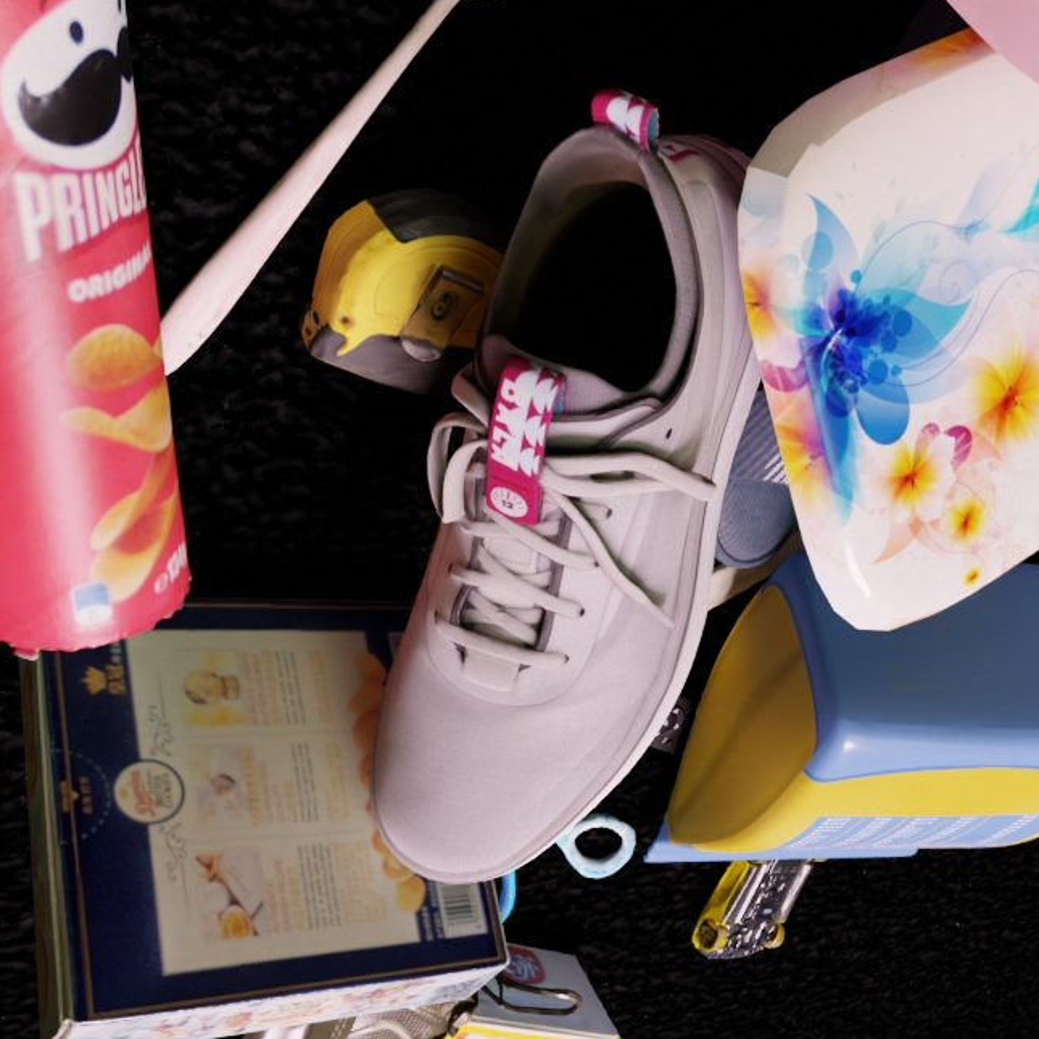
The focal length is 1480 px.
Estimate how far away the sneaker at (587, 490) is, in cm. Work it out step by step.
Edge pixels: (652, 104), (492, 880)
Actual size across the line of sight ~ 24.6 cm
Size in the image = sqrt((652 - 492)**2 + (880 - 104)**2) = 792 px
Distance from the camera = focal length * actual size / size in the image = 1480 * 24.6 / 792 = 46.0 cm
